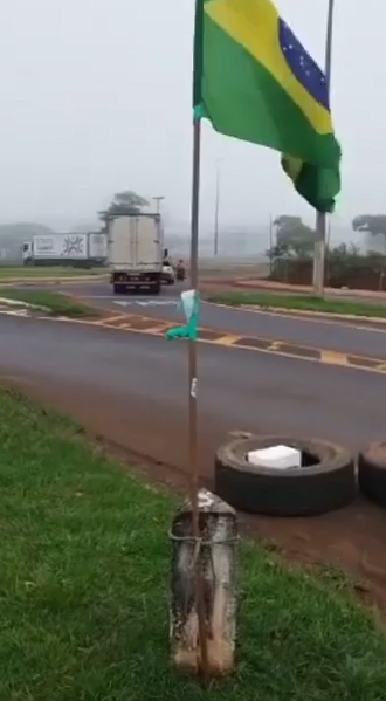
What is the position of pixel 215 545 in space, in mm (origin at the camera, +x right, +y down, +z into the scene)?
(79, 677, 3276)

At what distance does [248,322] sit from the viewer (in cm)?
2065

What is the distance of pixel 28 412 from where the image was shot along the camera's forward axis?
8.63m

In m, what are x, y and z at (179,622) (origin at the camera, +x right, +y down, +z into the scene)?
(-0.05, 0.95, 3.30)

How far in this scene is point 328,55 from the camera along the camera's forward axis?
28030 mm

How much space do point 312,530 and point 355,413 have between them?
4.15 meters

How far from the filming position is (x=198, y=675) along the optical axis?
3.30 meters

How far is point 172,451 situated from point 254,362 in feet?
20.0

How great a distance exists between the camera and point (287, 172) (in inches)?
155

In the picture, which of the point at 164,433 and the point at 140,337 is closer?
the point at 164,433

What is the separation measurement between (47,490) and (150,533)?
109 centimetres

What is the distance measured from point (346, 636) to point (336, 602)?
394 mm

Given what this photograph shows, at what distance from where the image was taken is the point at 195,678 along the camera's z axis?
10.8ft

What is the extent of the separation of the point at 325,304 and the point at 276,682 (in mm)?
22469

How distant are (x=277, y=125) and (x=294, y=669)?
196 centimetres

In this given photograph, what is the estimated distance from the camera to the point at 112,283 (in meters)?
36.2

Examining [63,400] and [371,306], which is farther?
[371,306]

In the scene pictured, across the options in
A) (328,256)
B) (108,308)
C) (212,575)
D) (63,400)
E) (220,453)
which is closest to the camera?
(212,575)

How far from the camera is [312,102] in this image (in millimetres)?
3520

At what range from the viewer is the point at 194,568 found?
3267 mm

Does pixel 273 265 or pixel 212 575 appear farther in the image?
pixel 273 265

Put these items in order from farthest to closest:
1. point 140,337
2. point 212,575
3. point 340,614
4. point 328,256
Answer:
point 328,256 → point 140,337 → point 340,614 → point 212,575

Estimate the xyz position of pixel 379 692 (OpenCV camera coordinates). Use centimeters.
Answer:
(64, 117, 327)
